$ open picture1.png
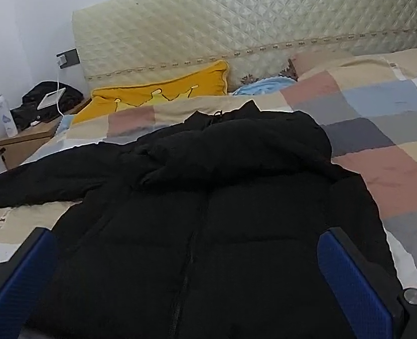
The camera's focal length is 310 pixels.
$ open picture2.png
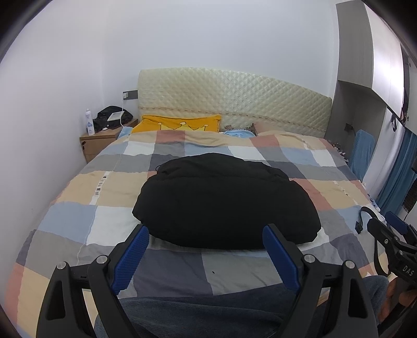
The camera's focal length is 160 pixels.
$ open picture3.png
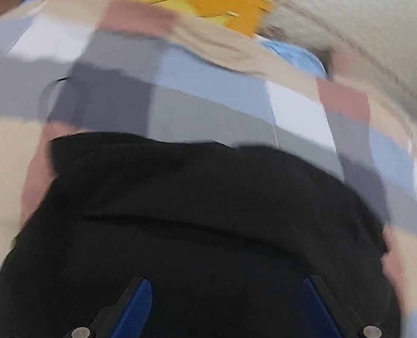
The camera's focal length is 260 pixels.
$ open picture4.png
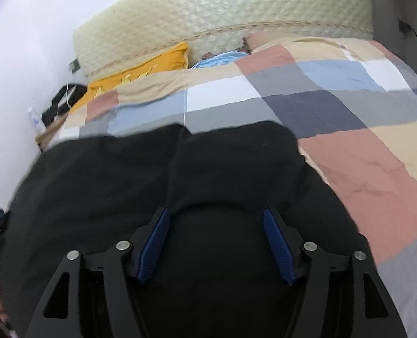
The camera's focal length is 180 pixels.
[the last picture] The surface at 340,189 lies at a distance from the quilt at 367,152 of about 0.110 m.
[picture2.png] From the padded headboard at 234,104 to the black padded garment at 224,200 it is 1.046 m.
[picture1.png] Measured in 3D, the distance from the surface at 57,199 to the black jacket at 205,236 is 0.452 m.
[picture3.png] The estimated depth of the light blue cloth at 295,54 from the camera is 0.789 m.
